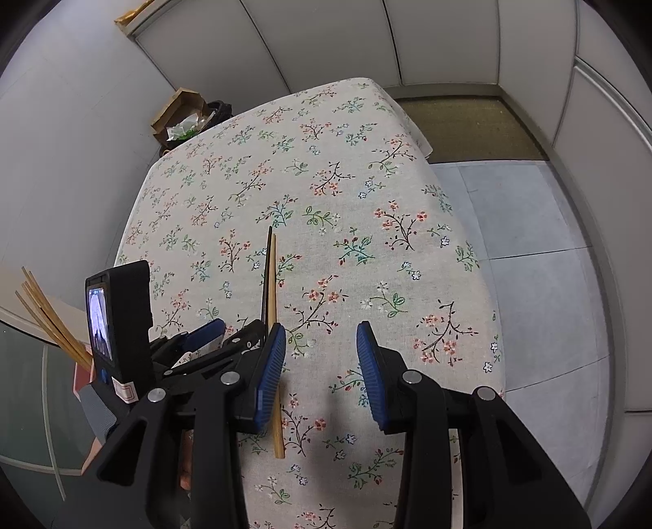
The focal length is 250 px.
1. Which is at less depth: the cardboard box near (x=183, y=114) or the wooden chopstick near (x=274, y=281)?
wooden chopstick
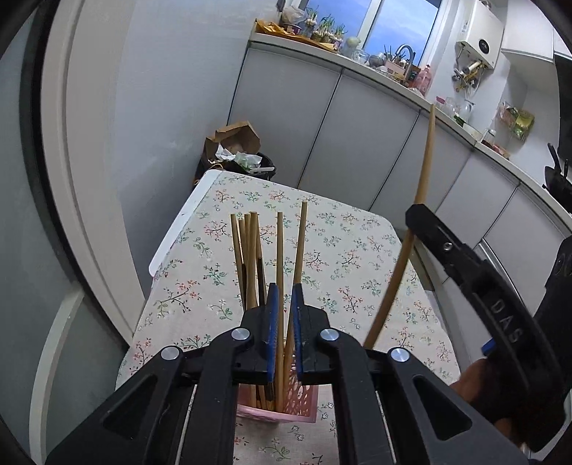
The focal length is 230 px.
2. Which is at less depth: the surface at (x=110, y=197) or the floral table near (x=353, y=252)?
surface at (x=110, y=197)
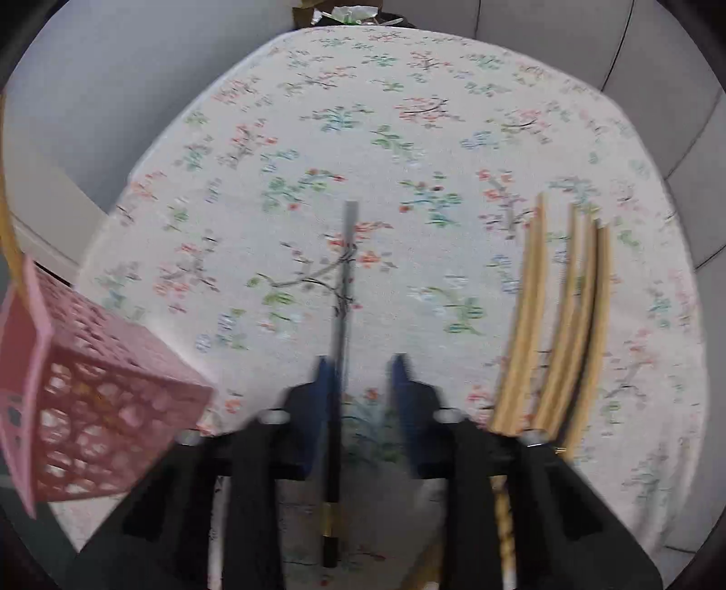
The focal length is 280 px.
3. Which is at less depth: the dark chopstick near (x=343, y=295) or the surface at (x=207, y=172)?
dark chopstick near (x=343, y=295)
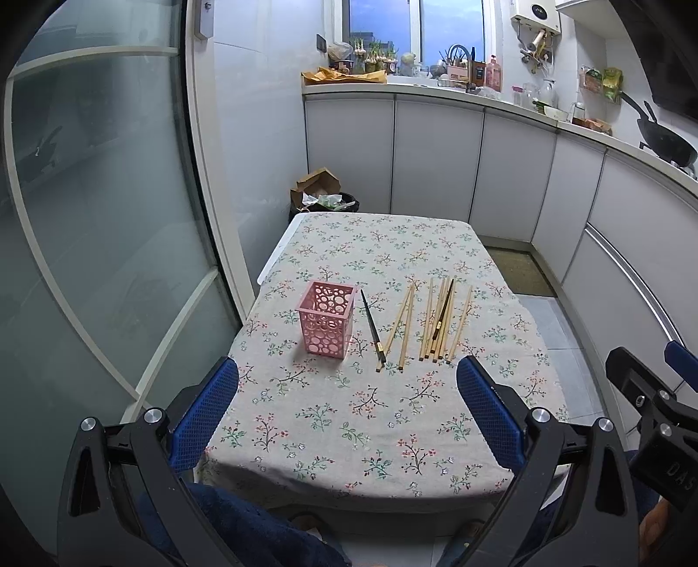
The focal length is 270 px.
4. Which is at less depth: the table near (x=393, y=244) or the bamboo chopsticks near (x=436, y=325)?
bamboo chopsticks
